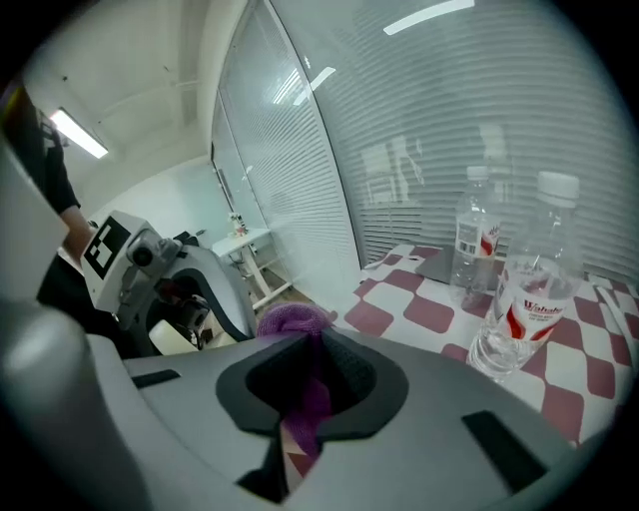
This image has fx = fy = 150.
Where in the image can you see the purple cloth? It may not be in the frame, in which case answer N/A.
x=297, y=324
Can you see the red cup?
no
What depth would a depth sensor at the camera report for the surface at x=257, y=129?
79.0 centimetres
